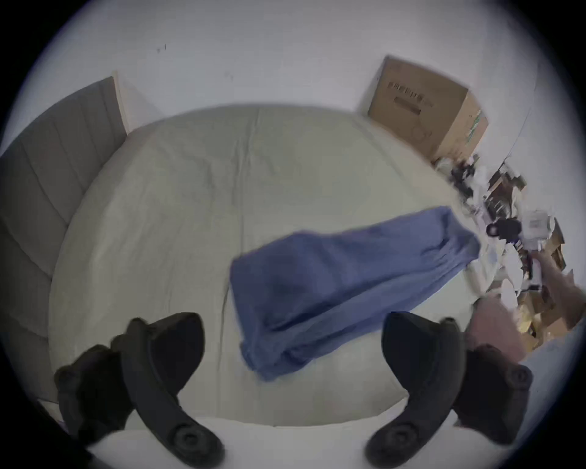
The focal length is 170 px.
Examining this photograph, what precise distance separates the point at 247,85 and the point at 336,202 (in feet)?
2.708

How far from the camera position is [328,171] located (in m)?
0.416

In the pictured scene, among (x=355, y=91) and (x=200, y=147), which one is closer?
(x=200, y=147)

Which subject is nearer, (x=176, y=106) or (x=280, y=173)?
(x=280, y=173)

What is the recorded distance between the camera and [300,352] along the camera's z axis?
0.179 meters

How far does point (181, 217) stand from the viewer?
0.277 metres

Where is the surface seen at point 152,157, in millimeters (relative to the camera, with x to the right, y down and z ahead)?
(-429, -237, 380)

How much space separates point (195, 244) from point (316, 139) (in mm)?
491

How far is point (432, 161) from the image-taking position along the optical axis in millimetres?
660

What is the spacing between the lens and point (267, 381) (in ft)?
0.519

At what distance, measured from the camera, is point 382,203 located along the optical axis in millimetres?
381

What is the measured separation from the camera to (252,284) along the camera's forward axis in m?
0.224

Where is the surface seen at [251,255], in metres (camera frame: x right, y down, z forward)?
(-0.061, 0.029, 0.251)

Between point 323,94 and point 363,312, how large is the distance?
1.109 meters

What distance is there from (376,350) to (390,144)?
0.833 m

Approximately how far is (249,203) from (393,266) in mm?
286

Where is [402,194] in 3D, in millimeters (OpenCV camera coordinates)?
(311, -117, 426)

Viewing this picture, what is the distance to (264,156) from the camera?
0.414 meters

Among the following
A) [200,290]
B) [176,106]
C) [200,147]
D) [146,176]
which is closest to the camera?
[200,290]

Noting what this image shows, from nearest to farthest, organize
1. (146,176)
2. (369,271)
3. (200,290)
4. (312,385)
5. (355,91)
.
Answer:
(312,385) < (200,290) < (369,271) < (146,176) < (355,91)

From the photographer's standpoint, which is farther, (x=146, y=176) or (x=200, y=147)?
(x=200, y=147)

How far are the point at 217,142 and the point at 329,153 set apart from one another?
13.36 inches

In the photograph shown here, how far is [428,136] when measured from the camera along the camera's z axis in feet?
2.063
